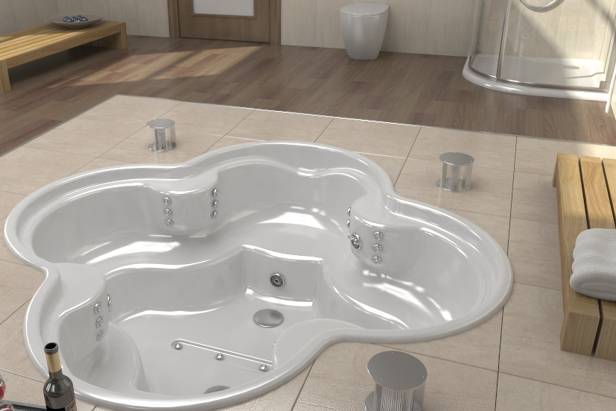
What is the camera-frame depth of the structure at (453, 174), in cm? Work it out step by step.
Edges: (455, 152), (455, 191)
Physical span across the view ≈ 17.7 cm
Span in the image = 191 − 152 = 39 px
Focal length ≈ 660 px
Depth = focal length × physical span ÷ span in the image = 660 × 17.7 ÷ 39 = 299.5 cm
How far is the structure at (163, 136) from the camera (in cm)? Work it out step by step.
Edges: (160, 118), (160, 151)
Physical span across the view ≈ 17.5 cm
Span in the image = 151 − 118 = 33 px
Depth = focal length × physical span ÷ span in the image = 660 × 17.5 ÷ 33 = 350.0 cm
